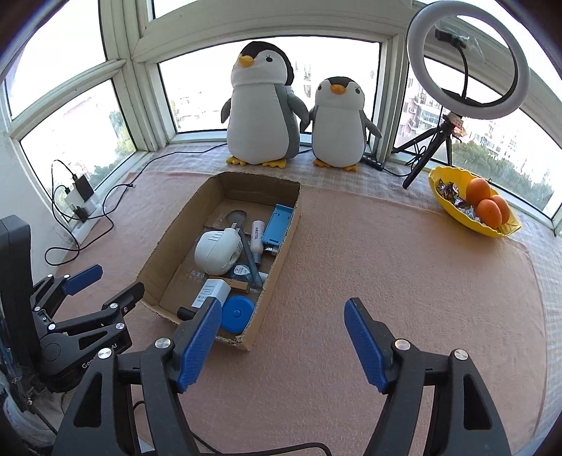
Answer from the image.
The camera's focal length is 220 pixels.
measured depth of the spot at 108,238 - 0.379 m.
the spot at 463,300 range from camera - 0.257 m.
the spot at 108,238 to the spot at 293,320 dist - 0.440 m.
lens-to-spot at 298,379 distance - 0.222 m.
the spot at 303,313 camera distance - 0.274 m.
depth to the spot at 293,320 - 0.269 m.
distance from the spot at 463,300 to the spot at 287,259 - 0.306 m.
